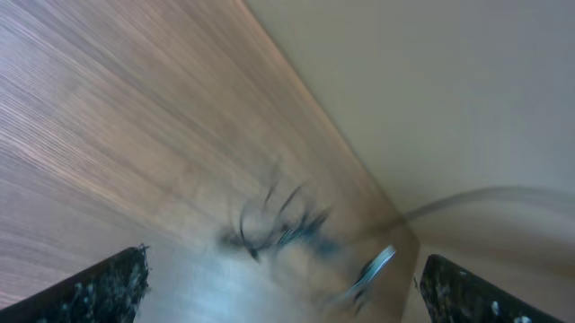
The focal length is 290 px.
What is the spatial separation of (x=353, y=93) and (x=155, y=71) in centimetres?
35.8

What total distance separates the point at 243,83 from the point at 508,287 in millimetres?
977

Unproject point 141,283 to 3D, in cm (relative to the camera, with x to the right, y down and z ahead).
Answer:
(-4.7, 3.9, 9.3)

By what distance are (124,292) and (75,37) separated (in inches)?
14.35

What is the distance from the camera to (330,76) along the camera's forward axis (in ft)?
1.853

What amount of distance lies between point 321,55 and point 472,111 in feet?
0.908

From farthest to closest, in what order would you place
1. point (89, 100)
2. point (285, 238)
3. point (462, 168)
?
point (462, 168) > point (285, 238) > point (89, 100)

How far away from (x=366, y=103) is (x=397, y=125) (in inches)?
3.22

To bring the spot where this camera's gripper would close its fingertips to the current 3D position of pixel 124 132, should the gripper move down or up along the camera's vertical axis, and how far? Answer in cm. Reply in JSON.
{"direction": "up", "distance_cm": 7.2}

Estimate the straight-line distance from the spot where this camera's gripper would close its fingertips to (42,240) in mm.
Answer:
348

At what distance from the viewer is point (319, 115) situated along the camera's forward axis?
647 mm

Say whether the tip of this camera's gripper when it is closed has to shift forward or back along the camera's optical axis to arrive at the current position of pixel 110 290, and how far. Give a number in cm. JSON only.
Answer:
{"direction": "back", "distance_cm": 1.9}

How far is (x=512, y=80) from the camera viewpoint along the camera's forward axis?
414 millimetres

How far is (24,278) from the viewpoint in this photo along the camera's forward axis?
304mm

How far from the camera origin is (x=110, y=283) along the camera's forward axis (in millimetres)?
76

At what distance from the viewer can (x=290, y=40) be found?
530mm

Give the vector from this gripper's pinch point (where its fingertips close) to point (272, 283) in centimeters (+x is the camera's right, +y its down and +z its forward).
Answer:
(-2.8, 19.8, 46.1)

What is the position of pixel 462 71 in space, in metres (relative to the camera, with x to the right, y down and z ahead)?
(0.262, -0.137, 0.434)

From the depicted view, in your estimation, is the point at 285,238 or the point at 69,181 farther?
the point at 285,238

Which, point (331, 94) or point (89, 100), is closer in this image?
point (89, 100)

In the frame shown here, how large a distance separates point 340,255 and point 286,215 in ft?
0.751

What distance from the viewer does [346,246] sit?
2.405 ft

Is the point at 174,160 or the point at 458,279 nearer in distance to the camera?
the point at 458,279

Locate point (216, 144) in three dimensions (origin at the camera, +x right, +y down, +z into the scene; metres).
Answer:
(-0.114, -0.028, 0.464)

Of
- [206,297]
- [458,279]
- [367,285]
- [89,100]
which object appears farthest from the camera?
[367,285]

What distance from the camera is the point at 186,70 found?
0.426 m

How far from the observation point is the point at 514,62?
39.1 cm
